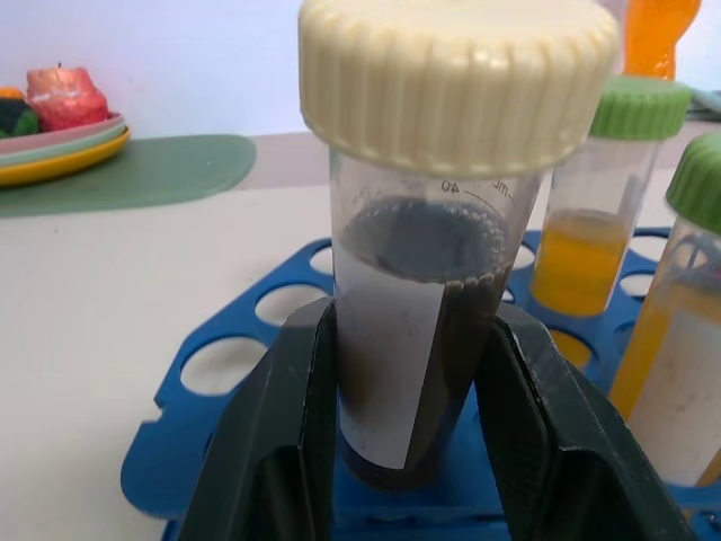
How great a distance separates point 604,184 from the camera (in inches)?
5.19

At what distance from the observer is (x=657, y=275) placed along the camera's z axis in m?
0.10

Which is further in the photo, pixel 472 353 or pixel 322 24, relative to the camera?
pixel 472 353

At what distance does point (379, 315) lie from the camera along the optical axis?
67 millimetres

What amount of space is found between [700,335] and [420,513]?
6.6 cm

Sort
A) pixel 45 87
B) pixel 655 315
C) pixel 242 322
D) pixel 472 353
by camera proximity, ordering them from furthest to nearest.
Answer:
pixel 45 87, pixel 242 322, pixel 655 315, pixel 472 353

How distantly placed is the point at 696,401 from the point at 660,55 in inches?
19.22

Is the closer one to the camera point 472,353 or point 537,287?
point 472,353

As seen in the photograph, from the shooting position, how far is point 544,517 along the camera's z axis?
6.1 centimetres

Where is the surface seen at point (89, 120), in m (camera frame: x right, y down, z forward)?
(-0.285, -0.161, 0.466)

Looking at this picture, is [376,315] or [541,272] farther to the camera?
[541,272]

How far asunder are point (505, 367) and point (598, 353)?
0.09 meters

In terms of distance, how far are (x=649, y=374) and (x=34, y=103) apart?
56.0cm

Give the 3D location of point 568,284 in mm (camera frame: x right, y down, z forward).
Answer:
(72, 4, 154)

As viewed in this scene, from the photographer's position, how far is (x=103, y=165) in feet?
1.51

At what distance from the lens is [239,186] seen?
0.40m

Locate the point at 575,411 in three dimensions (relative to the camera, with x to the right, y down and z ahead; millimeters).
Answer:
(29, 19, 60)

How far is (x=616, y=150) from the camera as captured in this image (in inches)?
4.88

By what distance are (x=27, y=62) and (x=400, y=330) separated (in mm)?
612

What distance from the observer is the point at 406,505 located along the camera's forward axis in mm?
90

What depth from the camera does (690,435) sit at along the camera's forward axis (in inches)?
3.81

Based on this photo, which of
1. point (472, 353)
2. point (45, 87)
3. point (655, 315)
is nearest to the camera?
point (472, 353)

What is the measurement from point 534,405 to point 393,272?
0.03 metres
